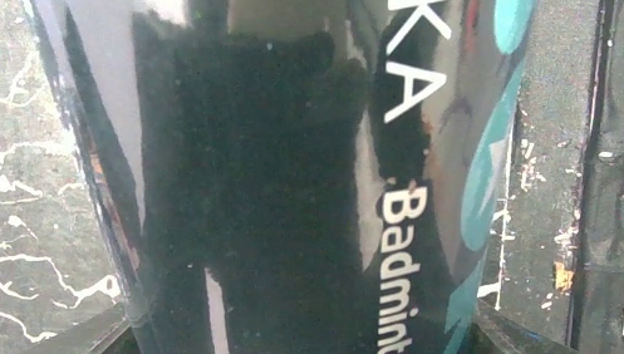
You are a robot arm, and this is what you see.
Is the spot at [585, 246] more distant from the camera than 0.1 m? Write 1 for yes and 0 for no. 1
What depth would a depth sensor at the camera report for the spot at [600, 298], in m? Depth: 0.243 m.
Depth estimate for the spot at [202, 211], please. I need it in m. It's roughly 0.066 m from the lens.
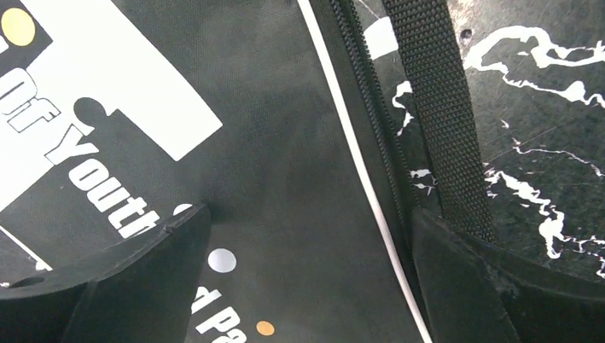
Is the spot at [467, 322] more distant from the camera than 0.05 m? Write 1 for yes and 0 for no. 1
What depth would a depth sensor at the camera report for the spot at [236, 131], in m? Depth: 0.134 m.
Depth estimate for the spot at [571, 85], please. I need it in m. It's roughly 0.127 m from the lens.
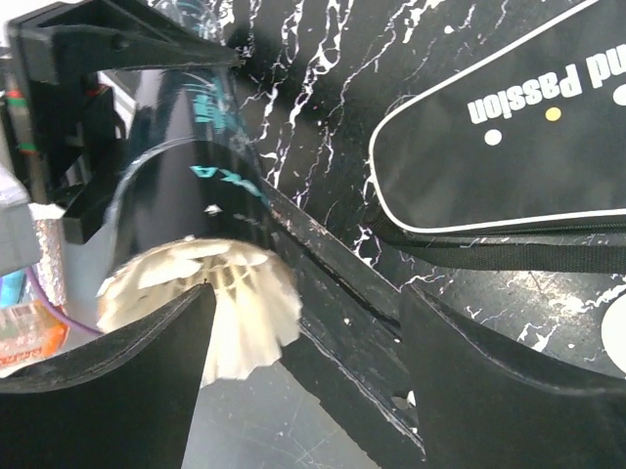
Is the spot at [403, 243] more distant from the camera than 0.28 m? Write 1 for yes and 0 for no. 1
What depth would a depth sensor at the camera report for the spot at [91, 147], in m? Depth: 0.260 m.
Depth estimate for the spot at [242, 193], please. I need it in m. It's roughly 0.155 m from the lens.
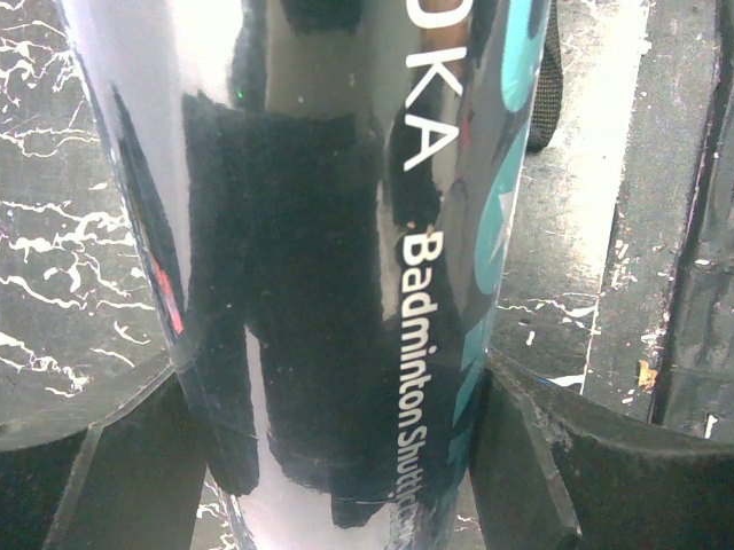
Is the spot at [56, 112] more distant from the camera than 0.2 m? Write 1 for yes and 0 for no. 1
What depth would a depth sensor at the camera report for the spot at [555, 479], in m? Depth: 0.077 m.
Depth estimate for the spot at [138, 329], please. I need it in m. It's roughly 0.301 m from the lens.
